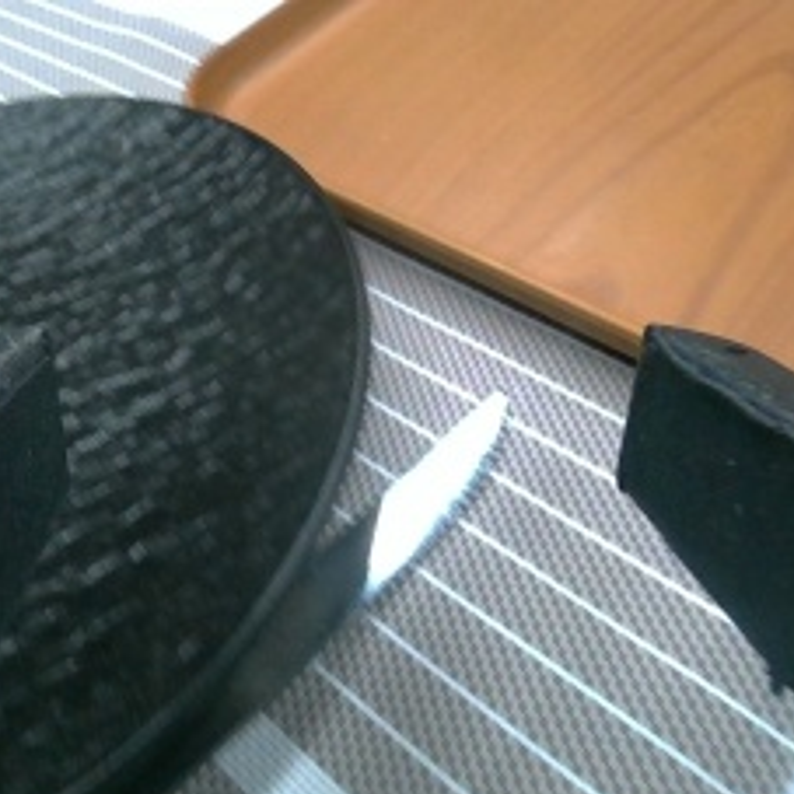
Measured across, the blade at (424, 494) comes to 0.011 metres.
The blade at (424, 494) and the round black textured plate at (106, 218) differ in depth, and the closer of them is the blade.
